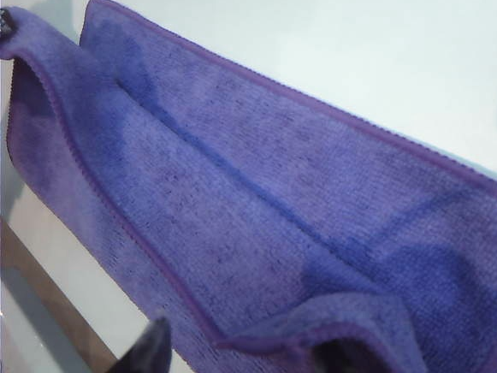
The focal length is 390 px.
### Is the cloth at <283, 220> on the gripper's line, within 1 cm?
no

### From where this photo was taken, how far away is the cloth at <283, 220>, in cm?
16.6 cm

